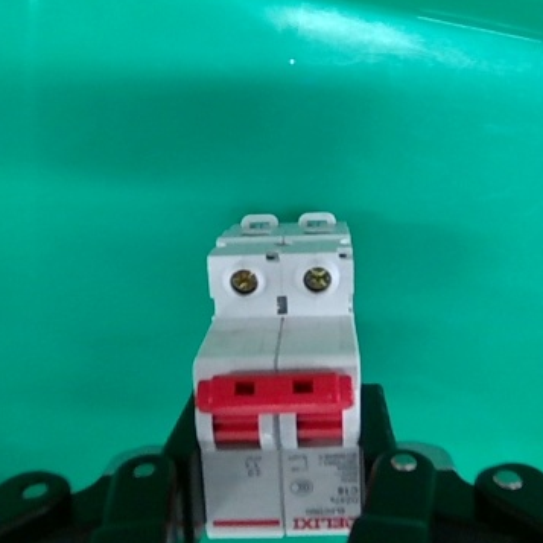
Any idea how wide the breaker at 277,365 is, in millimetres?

36 millimetres

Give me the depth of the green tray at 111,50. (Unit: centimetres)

18.2 centimetres

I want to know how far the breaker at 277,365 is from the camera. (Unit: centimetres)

12.7 centimetres

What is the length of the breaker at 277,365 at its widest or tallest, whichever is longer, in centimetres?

8.4 centimetres

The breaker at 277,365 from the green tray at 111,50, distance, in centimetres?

11.4 centimetres

